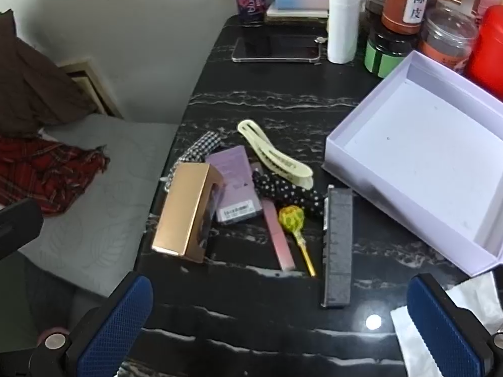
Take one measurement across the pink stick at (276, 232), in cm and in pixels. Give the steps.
True size ≈ 8.3 cm
Edge pixels: (265, 199), (289, 271)
Size in pixels = √((289 - 265)² + (271 - 199)²) = 76 px
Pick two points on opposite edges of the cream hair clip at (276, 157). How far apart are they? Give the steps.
True size ≈ 11.4 cm
Edge pixels: (237, 125), (312, 187)
Size in pixels = √((312 - 237)² + (187 - 125)²) = 97 px
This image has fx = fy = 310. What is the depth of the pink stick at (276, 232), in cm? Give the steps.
Distance = focal length × true size / size in pixels = 310 × 8.3 / 76 = 33.9 cm
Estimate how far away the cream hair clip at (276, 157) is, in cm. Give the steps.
Distance = focal length × true size / size in pixels = 310 × 11.4 / 97 = 36.4 cm
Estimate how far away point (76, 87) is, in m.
0.725
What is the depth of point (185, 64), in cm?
70.9
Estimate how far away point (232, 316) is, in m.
0.291
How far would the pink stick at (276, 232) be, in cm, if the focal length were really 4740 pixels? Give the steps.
Distance = focal length × true size / size in pixels = 4740 × 8.3 / 76 = 517.7 cm
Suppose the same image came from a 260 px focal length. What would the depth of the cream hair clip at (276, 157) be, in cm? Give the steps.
Distance = focal length × true size / size in pixels = 260 × 11.4 / 97 = 30.6 cm
